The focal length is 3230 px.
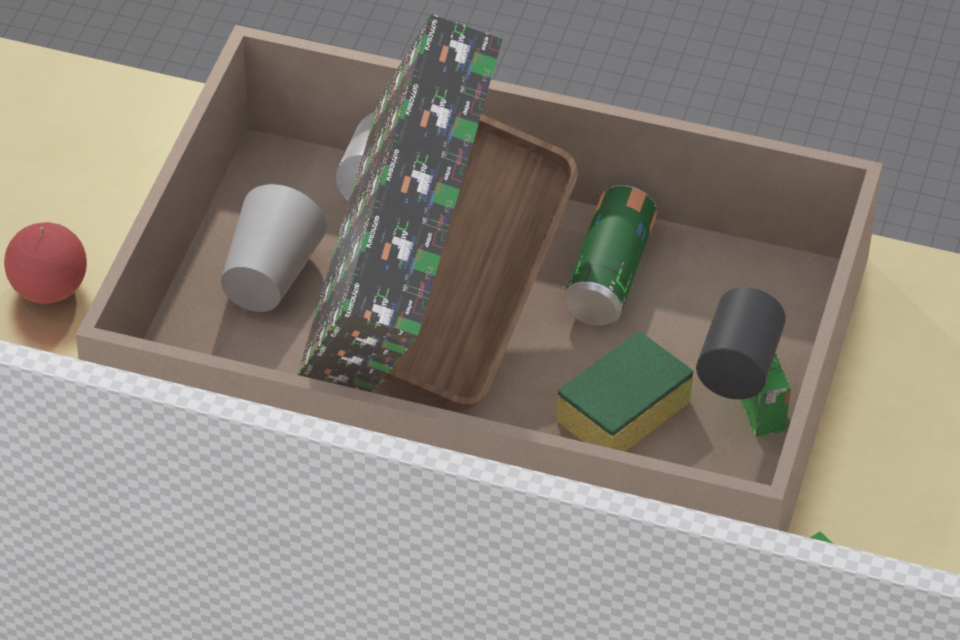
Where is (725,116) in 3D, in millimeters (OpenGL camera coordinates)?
(317, 263, -4170)

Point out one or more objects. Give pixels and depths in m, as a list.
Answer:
- cylinder (741, 343): 2.683 m
- sponge (625, 394): 2.744 m

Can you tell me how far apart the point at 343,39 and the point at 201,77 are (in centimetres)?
19.8

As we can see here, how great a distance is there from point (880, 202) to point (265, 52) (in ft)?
4.380

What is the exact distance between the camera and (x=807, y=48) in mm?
4261

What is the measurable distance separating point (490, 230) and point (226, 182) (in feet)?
0.948

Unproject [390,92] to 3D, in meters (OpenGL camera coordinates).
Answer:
(-0.075, 0.192, -2.719)

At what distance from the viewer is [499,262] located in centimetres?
281.1

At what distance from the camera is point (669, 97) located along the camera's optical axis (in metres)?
4.193

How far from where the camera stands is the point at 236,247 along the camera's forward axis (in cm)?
282.5

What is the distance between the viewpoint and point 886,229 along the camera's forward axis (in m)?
4.037

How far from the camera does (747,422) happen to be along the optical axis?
9.119ft

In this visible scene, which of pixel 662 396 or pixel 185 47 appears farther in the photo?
pixel 185 47

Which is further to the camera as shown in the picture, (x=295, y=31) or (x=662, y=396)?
(x=295, y=31)

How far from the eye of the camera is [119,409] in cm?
226.7

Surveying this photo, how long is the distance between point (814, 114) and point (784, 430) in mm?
1461

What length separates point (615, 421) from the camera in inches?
107.23
